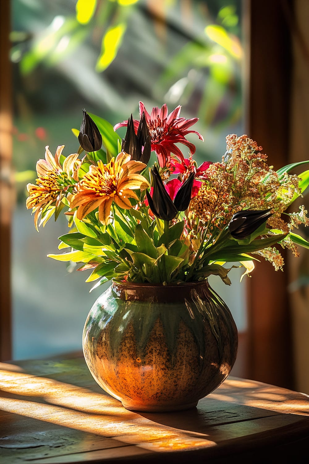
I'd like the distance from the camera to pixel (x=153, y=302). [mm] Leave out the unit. 1074
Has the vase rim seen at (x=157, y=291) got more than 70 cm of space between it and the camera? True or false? true
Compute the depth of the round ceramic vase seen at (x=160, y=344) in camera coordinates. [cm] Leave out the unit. 105.1
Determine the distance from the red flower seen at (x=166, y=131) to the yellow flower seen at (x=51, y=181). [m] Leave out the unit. 0.165
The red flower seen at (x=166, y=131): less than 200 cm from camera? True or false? true
